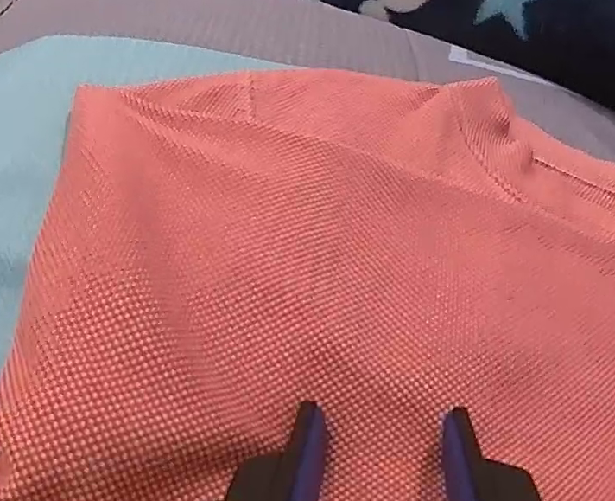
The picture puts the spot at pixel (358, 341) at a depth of 12.4 cm.
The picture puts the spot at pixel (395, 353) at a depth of 12.4 cm.
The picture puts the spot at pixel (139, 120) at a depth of 16.0 cm.
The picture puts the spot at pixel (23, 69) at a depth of 19.2 cm.
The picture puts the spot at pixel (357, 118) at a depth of 18.3 cm.
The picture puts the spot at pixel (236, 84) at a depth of 18.2 cm.
